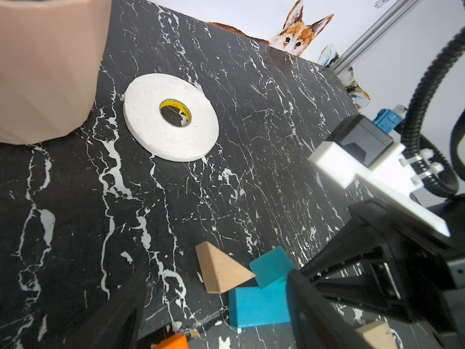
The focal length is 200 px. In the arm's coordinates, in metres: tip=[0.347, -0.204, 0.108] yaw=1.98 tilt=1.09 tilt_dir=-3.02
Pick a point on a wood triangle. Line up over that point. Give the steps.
Wood triangle: at (220, 270)
Spot straight below the gripper: (163, 288)
Offset right in the image ≈ 0.040 m
Offset up in the image ≈ 0.012 m
Image right, in the arm's axes = (cos(yaw), sin(yaw)) = (cos(1.98), sin(1.98)) = (-0.398, 0.917)
Image up, in the arm's axes = (-sin(yaw), cos(yaw)) = (-0.917, -0.398)
Move = offset right × image right + offset up × image up = 0.040 × (-0.398, 0.917) + 0.012 × (-0.917, -0.398) = (-0.027, 0.032) m
Goal = tip + move = (0.347, -0.204) + (-0.027, 0.032) = (0.320, -0.172) m
Distance to move = √((-0.027)² + 0.032²) = 0.042 m
Lined up before moving (within 0.02 m)? 0.042 ≥ 0.02, so no
